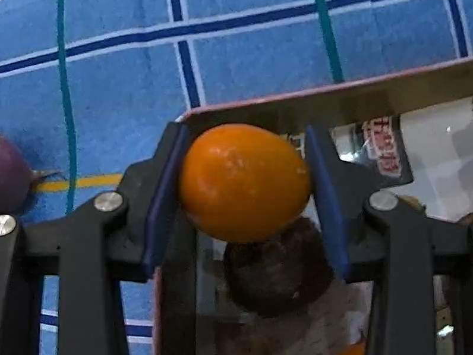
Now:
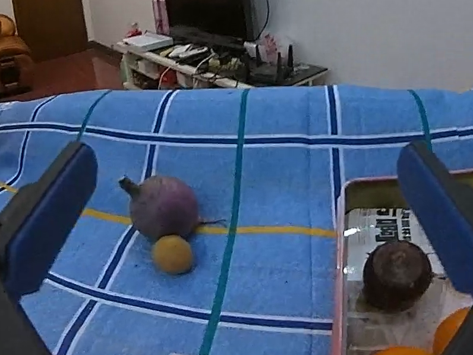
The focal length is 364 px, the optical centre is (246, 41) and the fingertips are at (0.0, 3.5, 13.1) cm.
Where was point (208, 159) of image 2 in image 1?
[33, 89]
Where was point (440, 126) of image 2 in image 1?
out of view
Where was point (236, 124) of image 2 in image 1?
[54, 31]
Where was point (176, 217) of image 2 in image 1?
out of view
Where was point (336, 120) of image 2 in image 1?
out of view
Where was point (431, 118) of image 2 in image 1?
out of view
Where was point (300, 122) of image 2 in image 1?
[132, 11]
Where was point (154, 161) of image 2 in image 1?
out of view
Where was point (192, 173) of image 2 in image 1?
[20, 112]
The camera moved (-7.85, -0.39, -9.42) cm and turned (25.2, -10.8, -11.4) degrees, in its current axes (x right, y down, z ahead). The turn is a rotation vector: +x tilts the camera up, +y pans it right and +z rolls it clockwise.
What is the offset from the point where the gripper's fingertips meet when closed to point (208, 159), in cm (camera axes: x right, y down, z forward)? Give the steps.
Same point in image 1: (33, 89)
Lens distortion: too large to triangulate
Depth by eye ≈ 29.1 cm
Right of the camera ≈ -3.1 cm
Down from the camera ≈ 9.8 cm
From the fingertips = (right, down, depth) - fingertips = (-3.1, 9.8, 29.1) - (0.0, 3.5, 13.1) = (-3.1, 6.3, 16.0) cm
Between the fingers? no
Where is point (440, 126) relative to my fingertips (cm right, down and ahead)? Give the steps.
Same point in image 1: out of view, so can't triangulate
Depth by eye ≈ 26.6 cm
Right of the camera ≈ 16.2 cm
Down from the camera ≈ 7.1 cm
From the fingertips = (right, down, depth) - fingertips = (16.2, 7.1, 26.6) - (0.0, 3.5, 13.1) = (16.2, 3.6, 13.5) cm
Between the fingers? no
